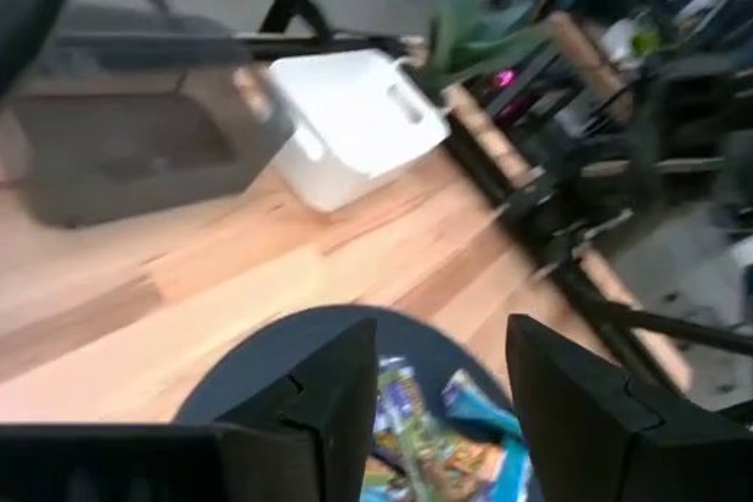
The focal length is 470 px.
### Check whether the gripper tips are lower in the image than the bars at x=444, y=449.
no

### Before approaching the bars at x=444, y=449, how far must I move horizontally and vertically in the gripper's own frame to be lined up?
right: 1 in, down: 9 in

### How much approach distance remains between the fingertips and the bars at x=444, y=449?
8 in

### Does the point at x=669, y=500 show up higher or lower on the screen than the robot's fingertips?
lower

